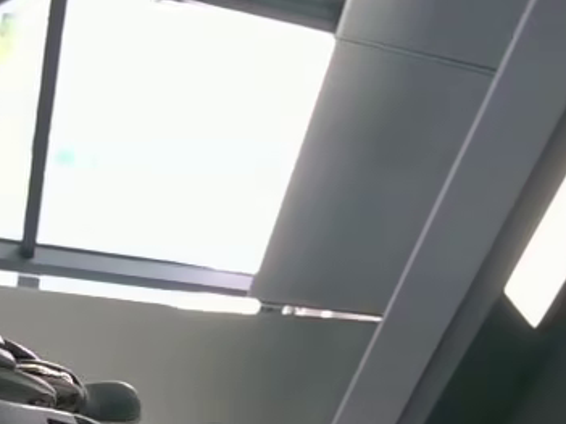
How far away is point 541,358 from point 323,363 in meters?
0.75

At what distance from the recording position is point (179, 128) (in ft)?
7.50

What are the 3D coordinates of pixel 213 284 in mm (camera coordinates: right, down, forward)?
(-248, 257, 2427)

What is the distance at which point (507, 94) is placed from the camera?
226.5 cm

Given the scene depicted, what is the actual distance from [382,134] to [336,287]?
56.5 cm

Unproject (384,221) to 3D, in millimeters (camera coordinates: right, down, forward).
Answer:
(337, 38, 2408)

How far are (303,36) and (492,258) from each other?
1.00m

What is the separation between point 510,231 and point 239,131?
979 millimetres

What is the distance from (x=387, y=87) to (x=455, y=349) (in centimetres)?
97.1

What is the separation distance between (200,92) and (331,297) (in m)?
0.85

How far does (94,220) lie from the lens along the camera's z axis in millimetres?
2348

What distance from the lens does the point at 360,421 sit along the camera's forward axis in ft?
8.82

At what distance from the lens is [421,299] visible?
251.0 centimetres

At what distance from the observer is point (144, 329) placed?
240.7 centimetres

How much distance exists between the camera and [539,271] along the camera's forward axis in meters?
1.73

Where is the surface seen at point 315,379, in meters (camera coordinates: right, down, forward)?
(0.120, 0.645, 2.640)

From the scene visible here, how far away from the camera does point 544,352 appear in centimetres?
236.6

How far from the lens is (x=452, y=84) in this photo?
7.377 ft

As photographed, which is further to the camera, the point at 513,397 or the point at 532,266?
the point at 513,397

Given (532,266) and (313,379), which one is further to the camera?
(313,379)
